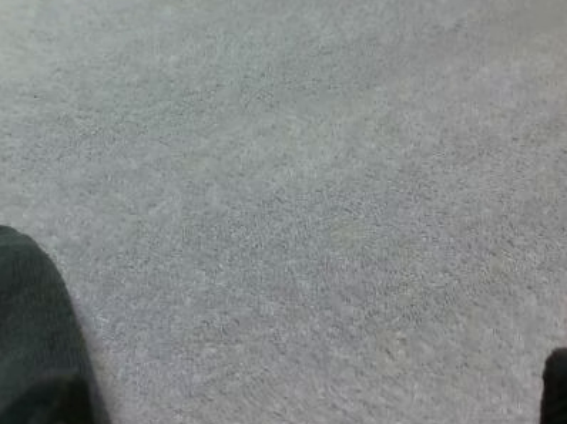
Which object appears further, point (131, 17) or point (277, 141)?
point (131, 17)

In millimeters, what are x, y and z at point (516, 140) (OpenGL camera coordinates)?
(129, 40, -481)

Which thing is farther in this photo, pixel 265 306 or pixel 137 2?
pixel 137 2

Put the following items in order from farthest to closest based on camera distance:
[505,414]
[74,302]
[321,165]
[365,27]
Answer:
1. [365,27]
2. [321,165]
3. [74,302]
4. [505,414]

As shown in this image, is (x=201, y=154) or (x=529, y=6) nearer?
(x=201, y=154)

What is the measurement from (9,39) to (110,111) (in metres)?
0.110

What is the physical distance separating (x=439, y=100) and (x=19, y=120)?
24.8 cm

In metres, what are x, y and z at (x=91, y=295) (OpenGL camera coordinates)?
(-0.092, -0.040, -0.418)

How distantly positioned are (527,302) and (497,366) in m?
0.040

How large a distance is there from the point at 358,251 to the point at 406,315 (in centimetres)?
4.5

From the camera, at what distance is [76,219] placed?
1.491ft

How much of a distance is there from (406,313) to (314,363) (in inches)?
2.00

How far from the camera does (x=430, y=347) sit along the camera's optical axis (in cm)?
38.8

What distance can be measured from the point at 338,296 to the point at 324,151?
0.340ft

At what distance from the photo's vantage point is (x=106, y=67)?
0.547 m

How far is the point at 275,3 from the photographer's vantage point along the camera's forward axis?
1.934 ft

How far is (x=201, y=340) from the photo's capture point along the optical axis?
396 millimetres

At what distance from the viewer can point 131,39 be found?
56.7cm

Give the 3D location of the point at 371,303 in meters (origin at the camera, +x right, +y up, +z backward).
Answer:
(0.041, -0.043, -0.406)

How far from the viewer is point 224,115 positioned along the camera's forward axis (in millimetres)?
509

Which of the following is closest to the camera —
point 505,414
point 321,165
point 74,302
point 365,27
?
point 505,414

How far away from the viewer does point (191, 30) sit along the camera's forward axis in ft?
1.877

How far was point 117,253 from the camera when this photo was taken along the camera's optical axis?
43.6 centimetres
